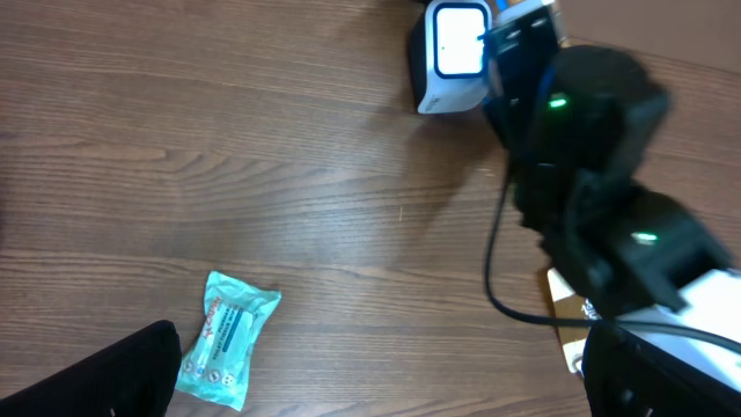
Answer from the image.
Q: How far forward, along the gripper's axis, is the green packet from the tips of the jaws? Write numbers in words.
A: Twenty-five centimetres
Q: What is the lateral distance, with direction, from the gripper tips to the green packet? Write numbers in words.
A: Left by fifteen centimetres
